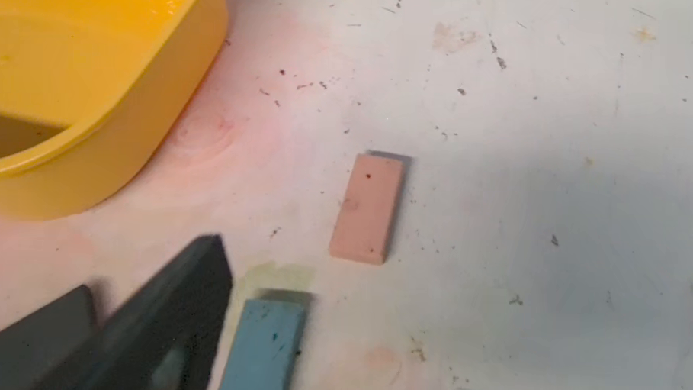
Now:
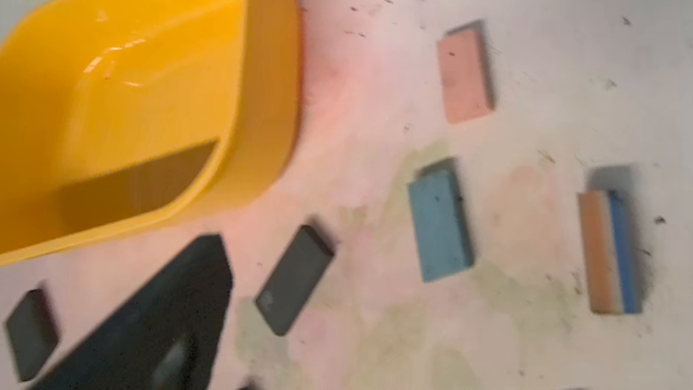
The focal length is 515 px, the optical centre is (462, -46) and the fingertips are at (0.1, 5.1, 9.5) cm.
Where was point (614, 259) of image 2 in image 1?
out of view
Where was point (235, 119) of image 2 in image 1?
[100, 118]
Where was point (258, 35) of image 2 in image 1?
[177, 44]
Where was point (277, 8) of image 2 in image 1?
[209, 26]
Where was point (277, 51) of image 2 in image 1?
[183, 70]
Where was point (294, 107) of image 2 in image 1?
[160, 138]
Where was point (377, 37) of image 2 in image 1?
[292, 115]
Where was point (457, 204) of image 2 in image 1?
[292, 357]
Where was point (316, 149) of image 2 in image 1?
[154, 200]
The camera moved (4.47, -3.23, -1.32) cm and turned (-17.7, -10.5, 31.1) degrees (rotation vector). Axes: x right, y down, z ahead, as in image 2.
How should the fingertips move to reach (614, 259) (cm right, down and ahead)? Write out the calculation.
Same point in image 1: out of view, so can't triangulate
Estimated depth ~ 21.8 cm
Right of the camera ~ 6.4 cm
Down from the camera ~ 12.0 cm
Offset = (right, down, depth) - fingertips = (6.4, 12.0, 21.8) - (0.1, 5.1, 9.5) = (6.3, 6.9, 12.3) cm
If I closed now, would that point be between the fingertips? no
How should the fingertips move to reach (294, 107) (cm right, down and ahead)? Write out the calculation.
Same point in image 1: (160, 138)
Lens distortion: small, but non-square pixels can throw off triangulation
Estimated depth ~ 32.1 cm
Right of the camera ~ -10.5 cm
Down from the camera ~ 8.9 cm
Offset = (right, down, depth) - fingertips = (-10.5, 8.9, 32.1) - (0.1, 5.1, 9.5) = (-10.6, 3.8, 22.6) cm
If I closed now, would that point be between the fingertips? no
